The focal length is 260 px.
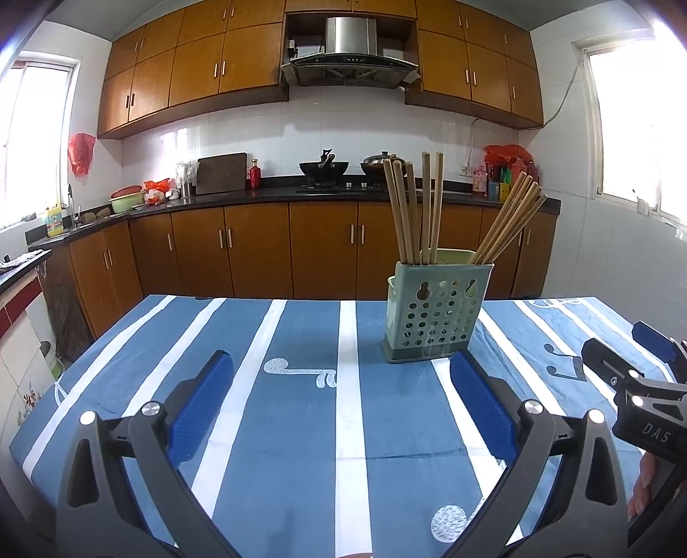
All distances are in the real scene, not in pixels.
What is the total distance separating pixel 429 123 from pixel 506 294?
1431mm

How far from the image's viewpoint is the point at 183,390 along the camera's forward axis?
3.05 inches

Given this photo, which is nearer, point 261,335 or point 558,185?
point 261,335

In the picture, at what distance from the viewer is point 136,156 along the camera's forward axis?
1.620 metres

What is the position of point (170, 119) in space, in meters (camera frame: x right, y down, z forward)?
(-1.362, -1.273, 1.459)

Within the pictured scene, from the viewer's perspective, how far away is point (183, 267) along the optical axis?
1.454m

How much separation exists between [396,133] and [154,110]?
5.956 feet

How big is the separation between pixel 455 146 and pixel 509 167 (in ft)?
1.534

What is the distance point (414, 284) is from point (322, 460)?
21.4 cm

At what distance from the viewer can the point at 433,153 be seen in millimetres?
1811

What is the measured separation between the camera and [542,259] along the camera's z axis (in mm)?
1576

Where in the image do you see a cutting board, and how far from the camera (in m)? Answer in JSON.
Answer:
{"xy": [221, 173], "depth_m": 1.713}

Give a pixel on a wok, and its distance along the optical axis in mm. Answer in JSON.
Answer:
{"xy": [324, 168], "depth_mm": 1446}

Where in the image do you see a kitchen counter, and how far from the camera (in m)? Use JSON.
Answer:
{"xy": [279, 193], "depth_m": 1.428}

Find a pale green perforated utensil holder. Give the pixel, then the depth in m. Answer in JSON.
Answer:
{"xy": [436, 313], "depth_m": 0.320}

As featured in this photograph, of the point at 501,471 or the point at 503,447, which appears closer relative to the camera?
the point at 503,447

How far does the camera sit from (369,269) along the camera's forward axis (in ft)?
5.060

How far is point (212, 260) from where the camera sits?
4.765 feet

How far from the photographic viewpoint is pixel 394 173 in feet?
0.709

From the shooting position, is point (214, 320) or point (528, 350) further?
point (214, 320)

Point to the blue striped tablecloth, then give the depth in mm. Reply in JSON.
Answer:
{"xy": [300, 429], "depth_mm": 239}

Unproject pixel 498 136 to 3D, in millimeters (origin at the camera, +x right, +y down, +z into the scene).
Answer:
(1347, -1248, 1746)
